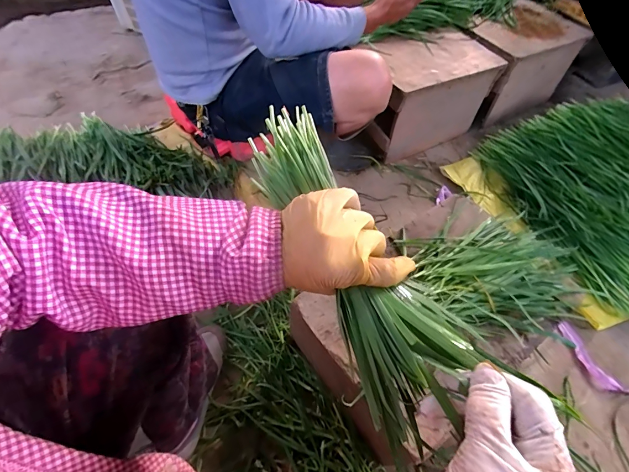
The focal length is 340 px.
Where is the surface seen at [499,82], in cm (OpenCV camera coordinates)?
(55.7, -46.3, 103.9)

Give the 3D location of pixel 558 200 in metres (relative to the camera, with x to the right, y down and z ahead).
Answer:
(0.631, -0.092, 0.893)

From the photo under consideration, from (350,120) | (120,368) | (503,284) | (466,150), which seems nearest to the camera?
(120,368)

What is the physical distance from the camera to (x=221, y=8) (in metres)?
0.652

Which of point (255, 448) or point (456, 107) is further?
point (456, 107)

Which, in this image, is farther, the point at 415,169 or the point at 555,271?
the point at 415,169

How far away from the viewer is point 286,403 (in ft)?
2.169

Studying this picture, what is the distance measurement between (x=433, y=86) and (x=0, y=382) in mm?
966

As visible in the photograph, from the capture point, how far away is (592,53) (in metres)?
1.302

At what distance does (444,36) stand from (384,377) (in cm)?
110.7

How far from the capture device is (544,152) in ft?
3.323

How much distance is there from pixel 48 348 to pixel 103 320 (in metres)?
0.058

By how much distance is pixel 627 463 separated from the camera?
643 millimetres

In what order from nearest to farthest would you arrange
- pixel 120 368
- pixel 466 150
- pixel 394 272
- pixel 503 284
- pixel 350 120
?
pixel 394 272
pixel 120 368
pixel 503 284
pixel 350 120
pixel 466 150

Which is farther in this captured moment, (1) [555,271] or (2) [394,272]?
(1) [555,271]

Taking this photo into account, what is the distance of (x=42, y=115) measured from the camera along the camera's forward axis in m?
1.101

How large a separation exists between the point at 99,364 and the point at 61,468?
0.281 feet

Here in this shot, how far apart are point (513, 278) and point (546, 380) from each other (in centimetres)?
28.9

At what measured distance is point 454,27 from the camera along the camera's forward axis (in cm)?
108.3

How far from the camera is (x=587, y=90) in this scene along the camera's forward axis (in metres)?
1.403

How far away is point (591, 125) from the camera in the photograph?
101.3cm

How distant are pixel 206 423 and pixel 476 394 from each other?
588mm

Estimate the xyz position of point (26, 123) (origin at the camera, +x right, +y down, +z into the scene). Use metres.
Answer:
(-0.941, -0.367, 1.127)
